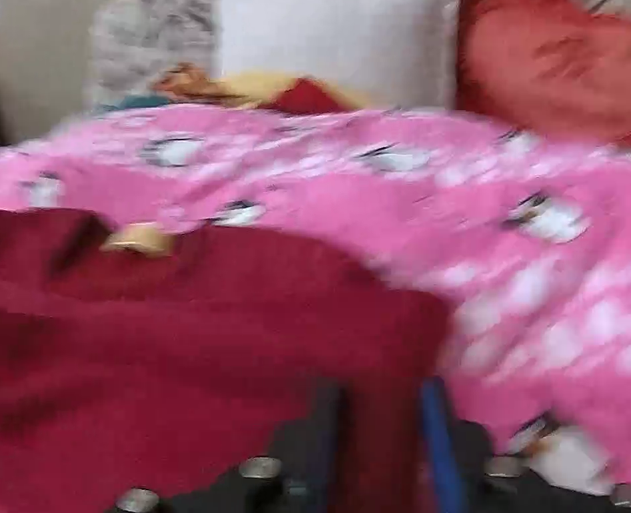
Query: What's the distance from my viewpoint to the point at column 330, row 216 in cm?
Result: Roughly 23.7 cm.
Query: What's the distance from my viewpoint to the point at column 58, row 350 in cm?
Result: Roughly 14.9 cm.
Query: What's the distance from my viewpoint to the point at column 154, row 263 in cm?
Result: Roughly 23.4 cm.
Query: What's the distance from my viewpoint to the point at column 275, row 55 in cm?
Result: Roughly 57.4 cm.
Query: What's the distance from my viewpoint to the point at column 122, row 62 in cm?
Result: Roughly 74.3 cm.
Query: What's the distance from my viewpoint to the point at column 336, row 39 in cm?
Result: Roughly 54.0 cm.
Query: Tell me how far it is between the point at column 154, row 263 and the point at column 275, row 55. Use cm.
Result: Roughly 45.9 cm.
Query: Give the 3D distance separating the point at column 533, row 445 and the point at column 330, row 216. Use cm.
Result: Roughly 16.2 cm.
